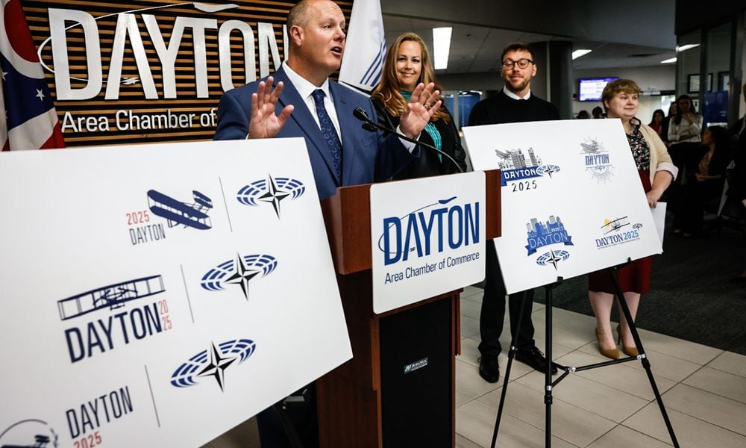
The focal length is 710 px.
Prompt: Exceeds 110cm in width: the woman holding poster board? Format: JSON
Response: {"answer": false}

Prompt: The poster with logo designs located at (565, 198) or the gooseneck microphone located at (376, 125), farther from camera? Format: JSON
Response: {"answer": "poster with logo designs"}

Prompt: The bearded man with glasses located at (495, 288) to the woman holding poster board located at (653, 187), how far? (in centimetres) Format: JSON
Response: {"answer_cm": 95}

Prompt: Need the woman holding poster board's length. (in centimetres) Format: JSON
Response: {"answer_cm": 140}

